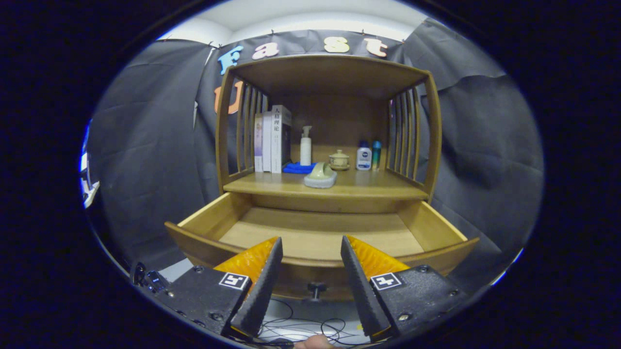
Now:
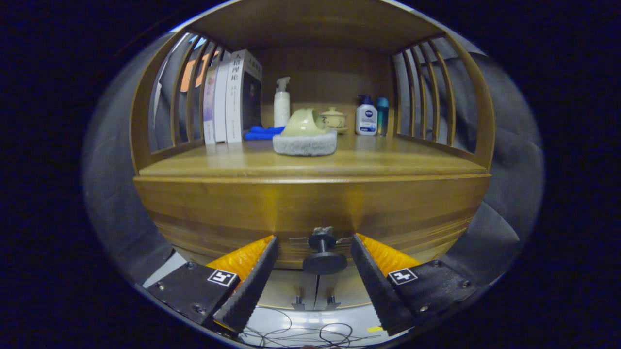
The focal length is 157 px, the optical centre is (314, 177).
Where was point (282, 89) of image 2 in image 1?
[306, 135]
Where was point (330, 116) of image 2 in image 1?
[337, 158]
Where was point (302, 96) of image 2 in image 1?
[319, 138]
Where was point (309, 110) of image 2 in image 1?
[322, 164]
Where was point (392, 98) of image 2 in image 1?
[385, 139]
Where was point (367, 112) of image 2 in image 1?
[364, 153]
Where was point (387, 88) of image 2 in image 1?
[382, 130]
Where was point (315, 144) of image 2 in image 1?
[323, 183]
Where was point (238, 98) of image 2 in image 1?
[279, 145]
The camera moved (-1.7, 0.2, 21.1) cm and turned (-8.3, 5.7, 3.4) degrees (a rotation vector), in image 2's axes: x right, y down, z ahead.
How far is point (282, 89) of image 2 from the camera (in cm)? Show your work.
Same point in image 1: (306, 135)
Lens distortion: too large to triangulate
Depth ≈ 35.7 cm
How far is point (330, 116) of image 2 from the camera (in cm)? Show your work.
Same point in image 1: (337, 158)
Lens distortion: too large to triangulate
Depth ≈ 35.0 cm
